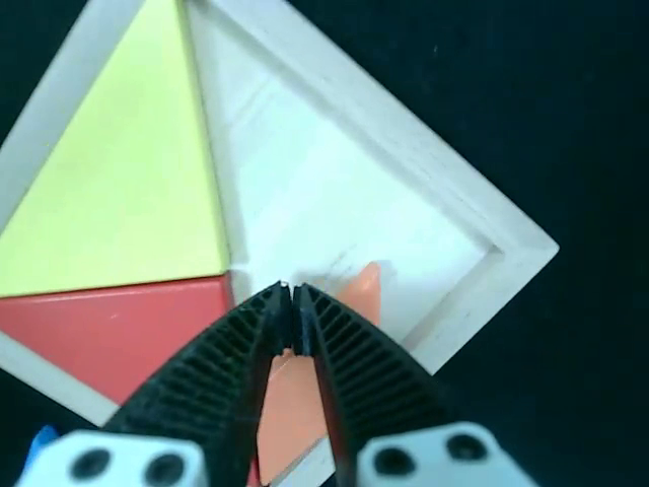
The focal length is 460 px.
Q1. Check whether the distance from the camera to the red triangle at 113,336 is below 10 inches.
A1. Yes

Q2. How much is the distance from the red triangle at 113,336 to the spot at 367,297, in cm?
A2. 7.1 centimetres

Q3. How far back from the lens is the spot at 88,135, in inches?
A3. 4.4 inches

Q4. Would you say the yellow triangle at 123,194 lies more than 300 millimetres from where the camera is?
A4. No

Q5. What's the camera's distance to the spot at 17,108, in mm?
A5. 113 millimetres

